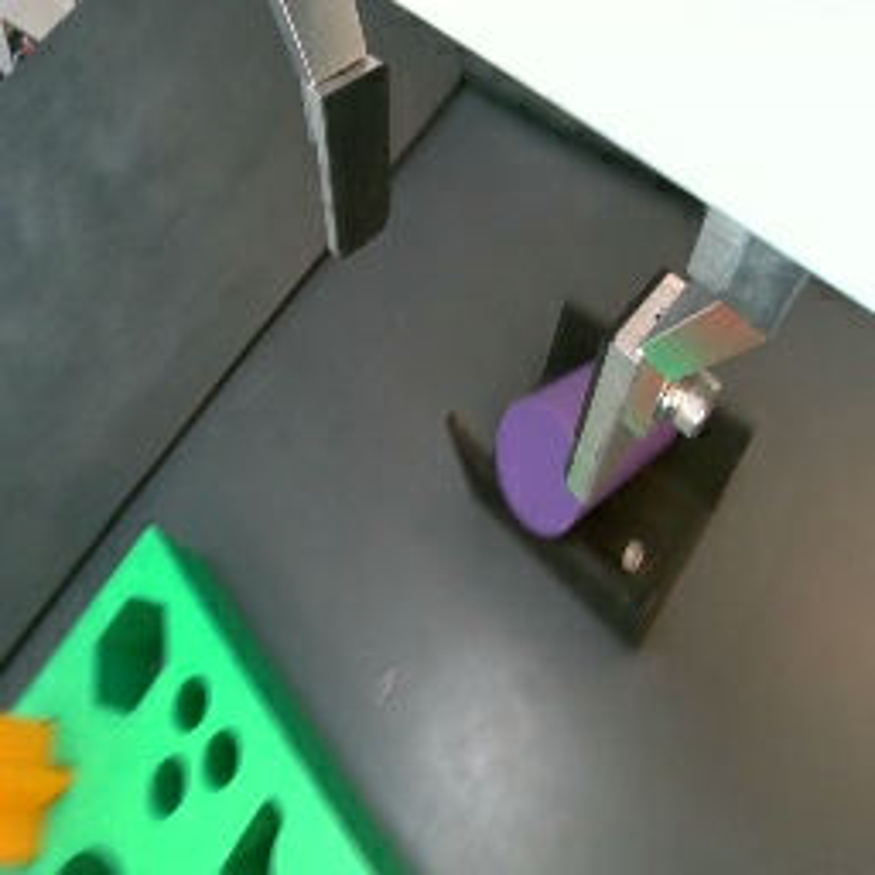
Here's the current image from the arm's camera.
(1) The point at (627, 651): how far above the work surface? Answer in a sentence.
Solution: Measured up from the work surface, the point at (627, 651) is at 0.000 m.
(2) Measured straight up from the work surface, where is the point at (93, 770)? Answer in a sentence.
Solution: Measured up from the work surface, the point at (93, 770) is at 0.050 m.
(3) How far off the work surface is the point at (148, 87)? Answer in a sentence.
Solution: The point at (148, 87) is 0.121 m above the work surface.
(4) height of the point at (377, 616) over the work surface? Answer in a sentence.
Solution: Relative to the work surface, the height of the point at (377, 616) is 0.000 m.
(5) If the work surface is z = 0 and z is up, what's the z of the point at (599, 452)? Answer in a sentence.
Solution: Relative to the work surface, the height of the point at (599, 452) is 0.201 m.
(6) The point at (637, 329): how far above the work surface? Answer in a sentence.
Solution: Measured up from the work surface, the point at (637, 329) is at 0.224 m.
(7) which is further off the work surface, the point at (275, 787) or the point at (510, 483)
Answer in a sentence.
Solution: The one that's higher is the point at (510, 483).
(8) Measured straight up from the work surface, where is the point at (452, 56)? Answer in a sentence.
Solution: The point at (452, 56) is 0.021 m above the work surface.
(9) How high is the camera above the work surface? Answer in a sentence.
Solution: The camera is 0.316 m above the work surface.
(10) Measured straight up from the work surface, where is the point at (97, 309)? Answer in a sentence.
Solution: The point at (97, 309) is 0.074 m above the work surface.
